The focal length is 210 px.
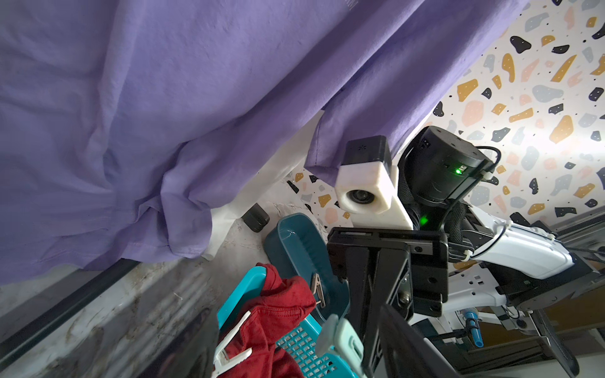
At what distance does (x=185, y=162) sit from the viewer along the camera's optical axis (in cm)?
28.8

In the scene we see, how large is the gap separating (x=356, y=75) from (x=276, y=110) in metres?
0.09

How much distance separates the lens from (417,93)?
19.1cm

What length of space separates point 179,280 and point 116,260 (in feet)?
0.29

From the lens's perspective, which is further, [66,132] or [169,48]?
[66,132]

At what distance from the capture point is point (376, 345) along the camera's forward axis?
0.14 m

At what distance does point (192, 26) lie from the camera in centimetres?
17.0

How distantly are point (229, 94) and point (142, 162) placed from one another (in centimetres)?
14.3

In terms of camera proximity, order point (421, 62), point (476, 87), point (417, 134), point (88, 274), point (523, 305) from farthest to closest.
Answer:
point (476, 87)
point (523, 305)
point (88, 274)
point (417, 134)
point (421, 62)

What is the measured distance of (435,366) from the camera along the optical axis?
62 mm

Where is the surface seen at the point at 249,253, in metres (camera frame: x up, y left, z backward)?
(-0.113, 0.104, -0.450)

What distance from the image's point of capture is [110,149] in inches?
9.02

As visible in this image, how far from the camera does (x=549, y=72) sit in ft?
1.70

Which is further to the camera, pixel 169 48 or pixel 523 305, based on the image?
pixel 523 305

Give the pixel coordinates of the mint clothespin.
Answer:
(342, 340)

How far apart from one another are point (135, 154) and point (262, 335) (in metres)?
0.27

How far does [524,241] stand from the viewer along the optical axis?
30.1 cm

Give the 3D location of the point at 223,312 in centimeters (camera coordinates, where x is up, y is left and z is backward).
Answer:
(-12.4, 8.7, -24.5)
